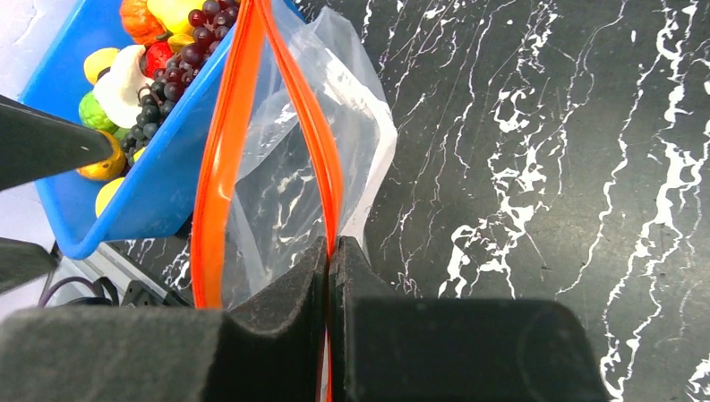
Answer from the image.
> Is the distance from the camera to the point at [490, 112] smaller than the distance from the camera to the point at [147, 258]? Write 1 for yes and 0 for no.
1
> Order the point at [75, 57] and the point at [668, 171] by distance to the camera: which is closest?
the point at [668, 171]
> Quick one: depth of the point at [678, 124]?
295 mm
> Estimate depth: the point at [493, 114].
361 mm
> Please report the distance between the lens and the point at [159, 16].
460 mm
